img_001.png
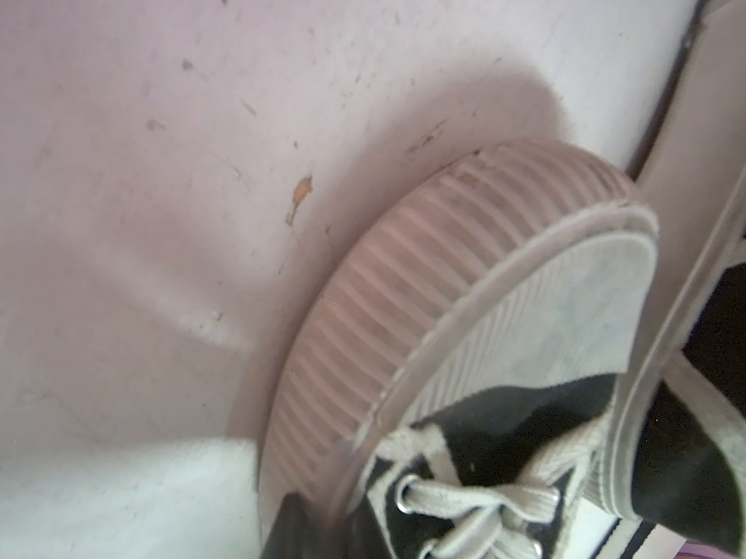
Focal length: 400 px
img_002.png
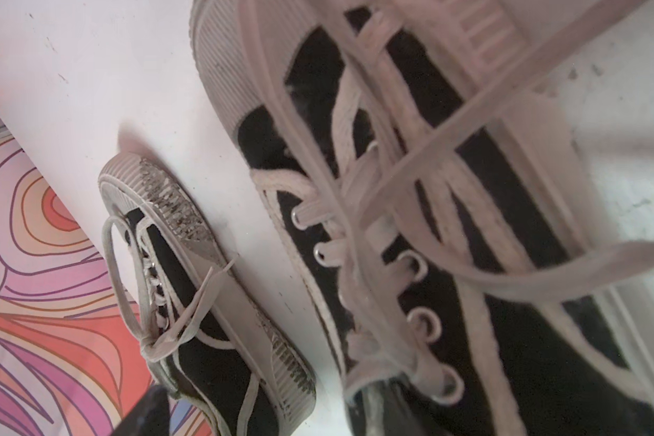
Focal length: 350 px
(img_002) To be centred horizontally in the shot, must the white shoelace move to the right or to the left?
right

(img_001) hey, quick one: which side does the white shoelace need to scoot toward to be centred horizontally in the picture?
left

